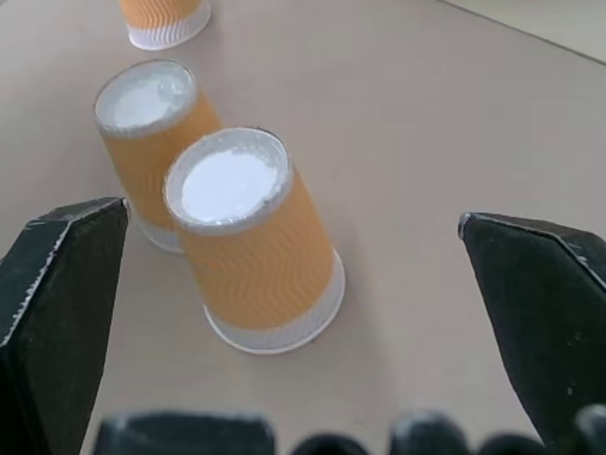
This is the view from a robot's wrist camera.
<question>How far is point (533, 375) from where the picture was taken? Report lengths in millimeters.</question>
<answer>86 mm</answer>
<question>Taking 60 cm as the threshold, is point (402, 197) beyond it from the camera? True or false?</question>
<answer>false</answer>
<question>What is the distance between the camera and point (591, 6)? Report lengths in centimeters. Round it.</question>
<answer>36 cm</answer>
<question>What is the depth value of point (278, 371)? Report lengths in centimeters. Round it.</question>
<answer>25 cm</answer>
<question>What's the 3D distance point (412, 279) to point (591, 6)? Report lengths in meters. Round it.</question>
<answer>0.23 m</answer>
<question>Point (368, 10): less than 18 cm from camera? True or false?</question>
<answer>false</answer>
